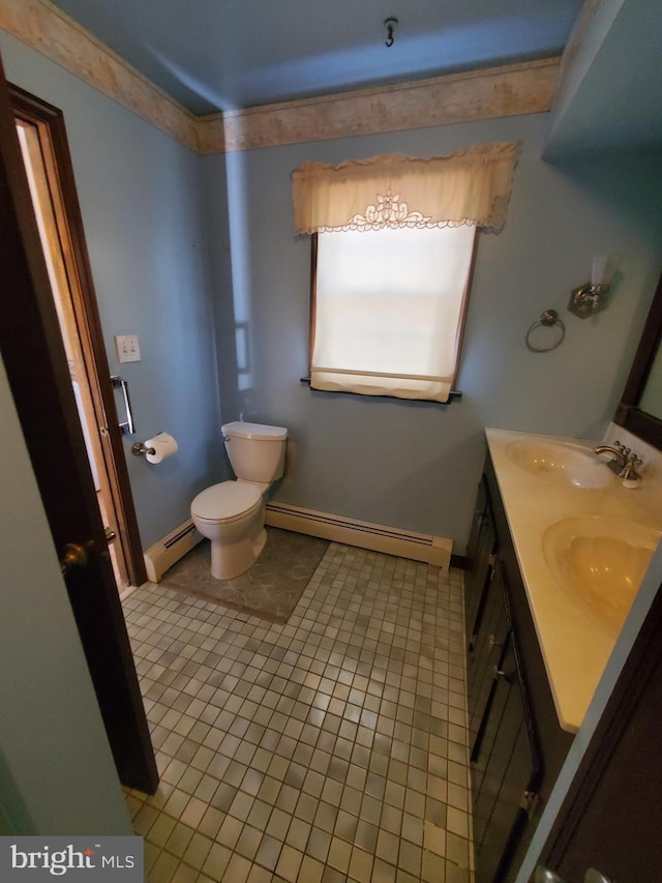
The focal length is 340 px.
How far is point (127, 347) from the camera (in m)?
1.65
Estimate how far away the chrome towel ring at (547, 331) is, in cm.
160.3
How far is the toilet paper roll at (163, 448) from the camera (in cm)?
181.2
